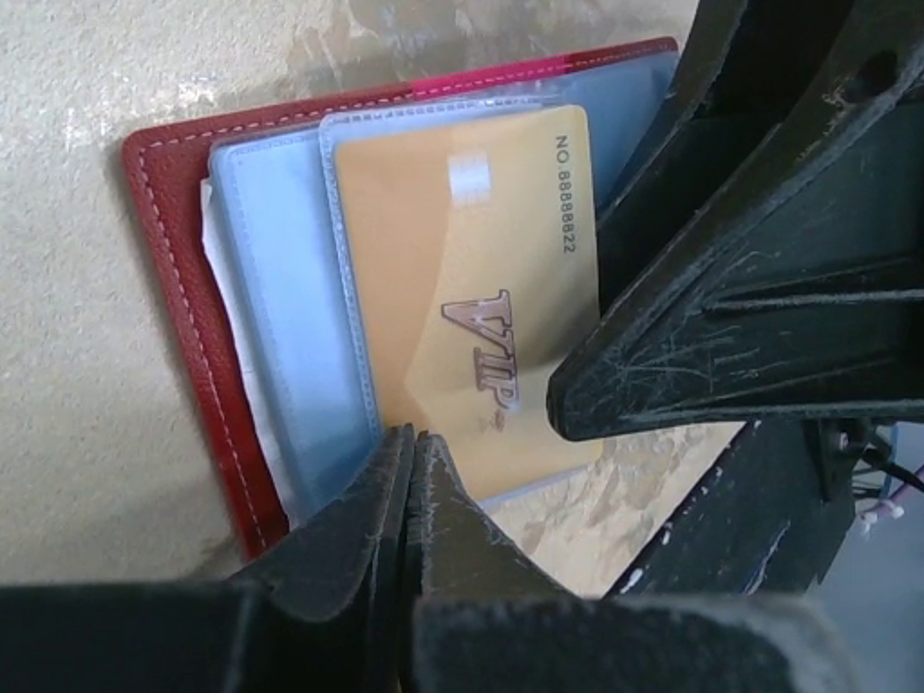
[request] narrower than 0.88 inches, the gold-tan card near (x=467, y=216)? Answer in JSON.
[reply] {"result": false}
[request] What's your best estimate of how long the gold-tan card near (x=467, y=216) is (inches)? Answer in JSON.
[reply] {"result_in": 3.3}
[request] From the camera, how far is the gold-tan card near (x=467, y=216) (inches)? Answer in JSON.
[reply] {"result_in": 5.6}
